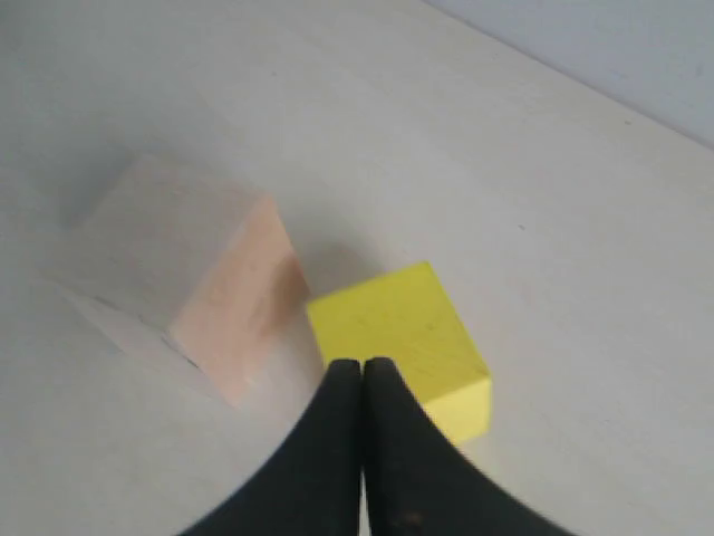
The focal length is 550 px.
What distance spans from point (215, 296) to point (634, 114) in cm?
30.4

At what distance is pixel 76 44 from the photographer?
0.555 metres

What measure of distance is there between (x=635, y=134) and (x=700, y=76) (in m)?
0.054

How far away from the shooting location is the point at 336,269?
336 mm

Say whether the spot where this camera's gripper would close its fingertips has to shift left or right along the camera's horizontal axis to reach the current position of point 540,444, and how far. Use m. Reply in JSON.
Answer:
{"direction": "right", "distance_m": 0.084}

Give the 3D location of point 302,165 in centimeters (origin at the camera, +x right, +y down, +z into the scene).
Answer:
(-3.8, -5.9, 39.6)

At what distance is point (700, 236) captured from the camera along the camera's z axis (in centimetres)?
31.2

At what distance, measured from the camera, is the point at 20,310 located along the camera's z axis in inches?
14.25

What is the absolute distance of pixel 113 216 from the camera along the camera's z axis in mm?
271

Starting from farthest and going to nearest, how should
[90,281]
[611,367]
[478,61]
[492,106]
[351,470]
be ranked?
[478,61] → [492,106] → [611,367] → [90,281] → [351,470]

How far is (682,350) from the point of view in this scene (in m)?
0.274

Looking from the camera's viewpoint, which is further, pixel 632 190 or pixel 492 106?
pixel 492 106

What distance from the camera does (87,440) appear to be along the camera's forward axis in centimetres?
30.0

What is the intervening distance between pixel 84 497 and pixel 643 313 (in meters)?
0.302

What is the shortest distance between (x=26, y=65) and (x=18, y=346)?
334mm

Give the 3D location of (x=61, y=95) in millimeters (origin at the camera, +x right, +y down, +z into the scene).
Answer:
(-266, -137, 503)

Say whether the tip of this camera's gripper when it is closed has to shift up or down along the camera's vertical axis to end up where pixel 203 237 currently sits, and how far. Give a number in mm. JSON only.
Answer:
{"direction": "up", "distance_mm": 38}

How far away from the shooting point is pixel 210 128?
43.9cm

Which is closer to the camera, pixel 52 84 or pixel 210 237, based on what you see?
pixel 210 237

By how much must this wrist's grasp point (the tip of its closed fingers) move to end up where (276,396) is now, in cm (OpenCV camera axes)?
(-4.4, 4.6, 17.4)

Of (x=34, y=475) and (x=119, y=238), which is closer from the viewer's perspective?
(x=119, y=238)

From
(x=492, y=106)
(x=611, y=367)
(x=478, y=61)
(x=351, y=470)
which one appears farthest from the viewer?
(x=478, y=61)

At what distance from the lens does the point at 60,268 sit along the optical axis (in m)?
0.256

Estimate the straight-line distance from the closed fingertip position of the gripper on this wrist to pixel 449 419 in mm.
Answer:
122

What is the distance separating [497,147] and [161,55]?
0.332 meters

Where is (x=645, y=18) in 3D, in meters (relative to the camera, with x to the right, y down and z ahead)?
(0.172, -0.136, 0.329)

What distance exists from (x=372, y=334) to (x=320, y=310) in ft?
0.086
